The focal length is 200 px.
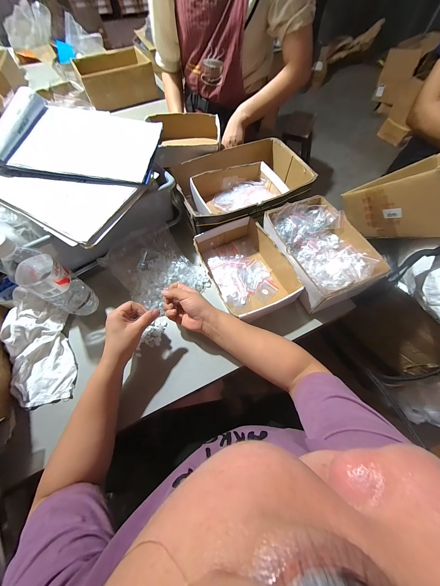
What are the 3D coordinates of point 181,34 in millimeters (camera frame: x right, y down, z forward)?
(-121, -812, 632)

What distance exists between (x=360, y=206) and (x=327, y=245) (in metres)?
0.127

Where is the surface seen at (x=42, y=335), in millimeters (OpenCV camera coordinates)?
(-383, 93, 434)

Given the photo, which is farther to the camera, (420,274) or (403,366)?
(403,366)

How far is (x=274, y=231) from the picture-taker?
47.0 centimetres

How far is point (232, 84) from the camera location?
665 millimetres

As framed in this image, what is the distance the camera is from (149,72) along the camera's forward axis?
0.905 metres

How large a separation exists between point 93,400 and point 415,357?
707 mm

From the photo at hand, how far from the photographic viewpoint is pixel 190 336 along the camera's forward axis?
44.7cm

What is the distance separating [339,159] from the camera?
197.7 cm

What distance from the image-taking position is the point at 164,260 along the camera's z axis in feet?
1.619

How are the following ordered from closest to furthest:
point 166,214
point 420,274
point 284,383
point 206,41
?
point 284,383
point 420,274
point 166,214
point 206,41

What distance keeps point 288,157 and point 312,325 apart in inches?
18.74

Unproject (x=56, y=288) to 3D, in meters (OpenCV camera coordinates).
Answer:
(-0.300, -0.008, 0.371)

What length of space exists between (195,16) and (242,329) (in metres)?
0.884

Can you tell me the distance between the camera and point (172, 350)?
0.436 meters

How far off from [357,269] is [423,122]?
571 millimetres

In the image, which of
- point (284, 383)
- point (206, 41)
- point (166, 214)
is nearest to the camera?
point (284, 383)

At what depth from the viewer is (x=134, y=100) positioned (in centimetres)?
95.9

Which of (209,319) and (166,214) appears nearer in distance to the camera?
(209,319)

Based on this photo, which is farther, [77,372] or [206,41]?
[206,41]

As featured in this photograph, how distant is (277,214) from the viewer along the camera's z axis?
1.614 ft

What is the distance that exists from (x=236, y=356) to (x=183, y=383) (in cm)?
12.5
